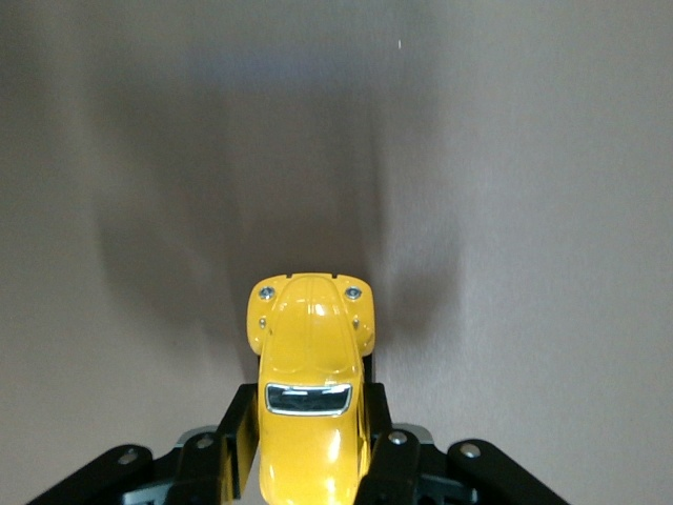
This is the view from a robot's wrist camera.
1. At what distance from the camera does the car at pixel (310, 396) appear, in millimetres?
131 millimetres
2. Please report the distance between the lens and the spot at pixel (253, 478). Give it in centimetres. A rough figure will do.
18 centimetres
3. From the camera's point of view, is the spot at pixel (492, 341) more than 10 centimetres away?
yes
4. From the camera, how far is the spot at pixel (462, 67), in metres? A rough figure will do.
0.14 metres
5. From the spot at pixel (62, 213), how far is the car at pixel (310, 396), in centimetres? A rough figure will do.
12 centimetres
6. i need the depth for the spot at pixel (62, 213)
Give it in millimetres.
158 millimetres
